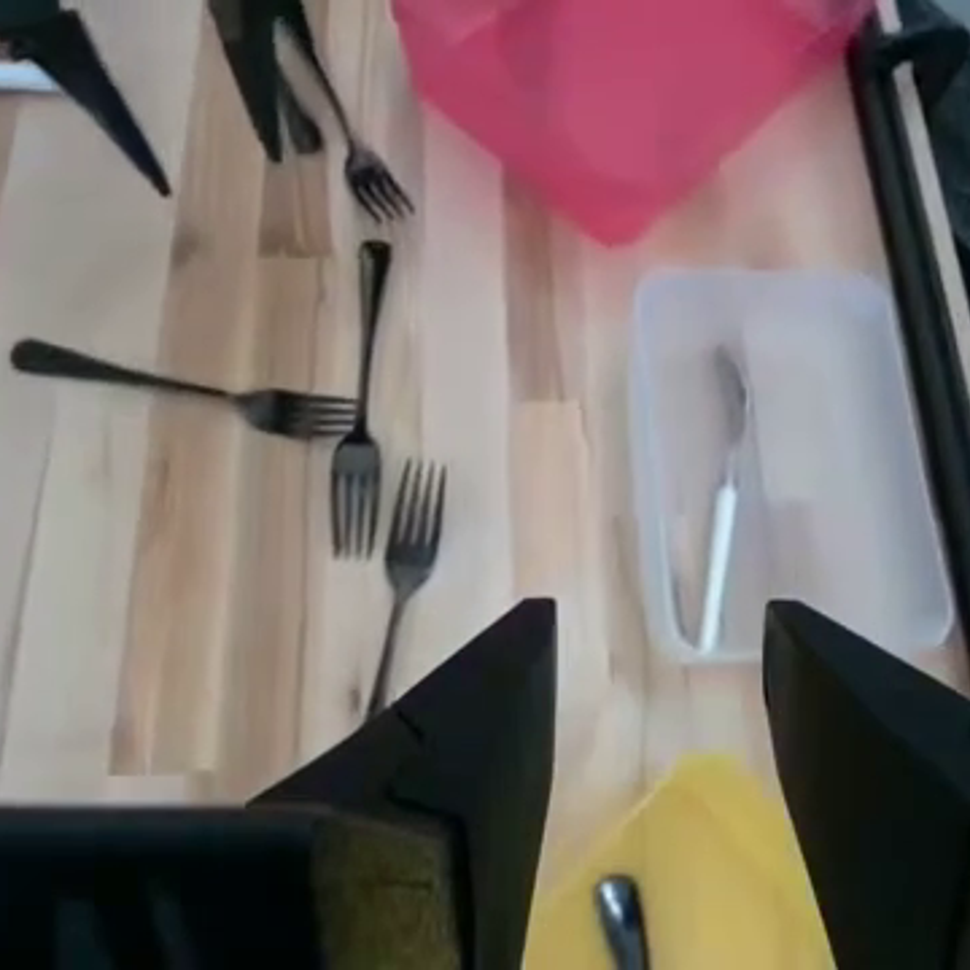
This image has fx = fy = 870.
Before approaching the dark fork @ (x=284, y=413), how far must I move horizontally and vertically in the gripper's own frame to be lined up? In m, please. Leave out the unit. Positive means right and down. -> (-0.157, 0.060)
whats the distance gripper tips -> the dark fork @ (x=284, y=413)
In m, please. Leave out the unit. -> 0.360
